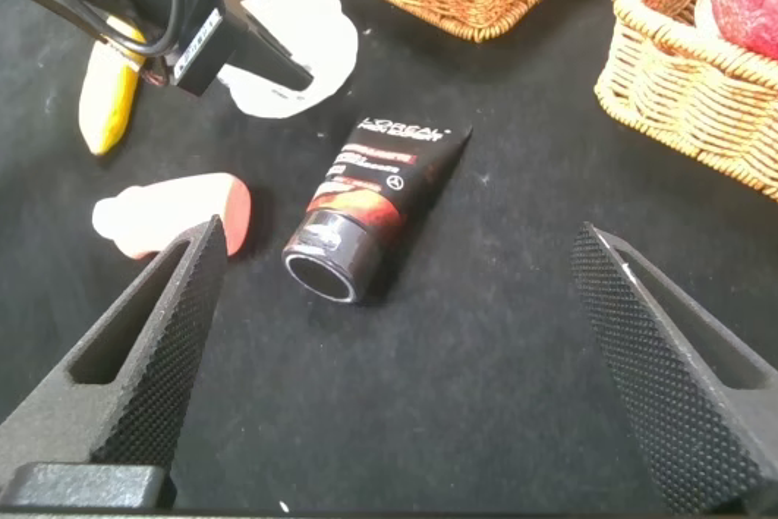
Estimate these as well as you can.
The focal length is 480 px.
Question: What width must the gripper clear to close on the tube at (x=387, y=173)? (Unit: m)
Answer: 0.052 m.

